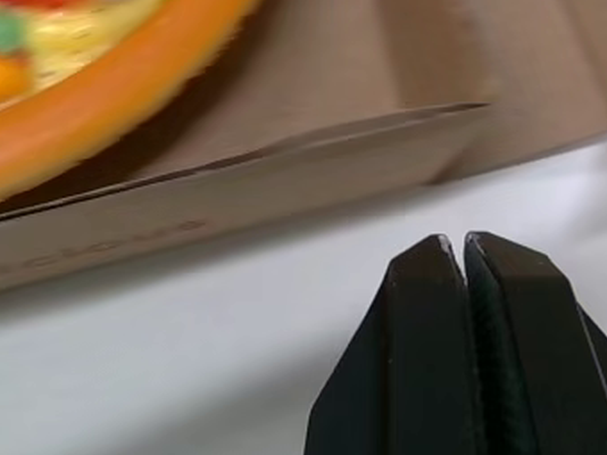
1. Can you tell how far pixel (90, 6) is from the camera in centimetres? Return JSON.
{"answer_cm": 12.5}
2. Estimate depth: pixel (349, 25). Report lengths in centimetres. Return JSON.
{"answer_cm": 14.9}
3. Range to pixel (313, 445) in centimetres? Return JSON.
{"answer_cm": 6.6}
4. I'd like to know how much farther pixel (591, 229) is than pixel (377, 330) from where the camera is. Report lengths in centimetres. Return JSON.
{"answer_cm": 6.1}
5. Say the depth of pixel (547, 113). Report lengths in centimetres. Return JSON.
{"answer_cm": 14.3}
